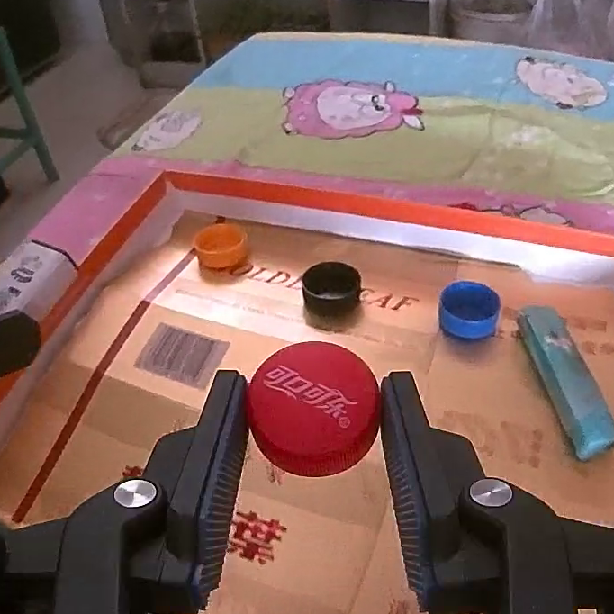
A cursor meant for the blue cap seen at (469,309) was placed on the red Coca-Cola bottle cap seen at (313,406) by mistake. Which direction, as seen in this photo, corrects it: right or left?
right
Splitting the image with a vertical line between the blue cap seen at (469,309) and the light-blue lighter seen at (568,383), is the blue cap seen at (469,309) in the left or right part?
left
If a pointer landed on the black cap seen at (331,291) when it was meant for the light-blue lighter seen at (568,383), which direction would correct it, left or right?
right
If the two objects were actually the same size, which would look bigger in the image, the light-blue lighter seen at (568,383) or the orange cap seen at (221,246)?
the light-blue lighter
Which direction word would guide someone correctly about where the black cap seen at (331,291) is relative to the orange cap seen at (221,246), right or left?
right
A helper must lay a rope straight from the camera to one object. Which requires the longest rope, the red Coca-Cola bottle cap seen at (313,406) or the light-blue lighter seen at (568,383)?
the light-blue lighter
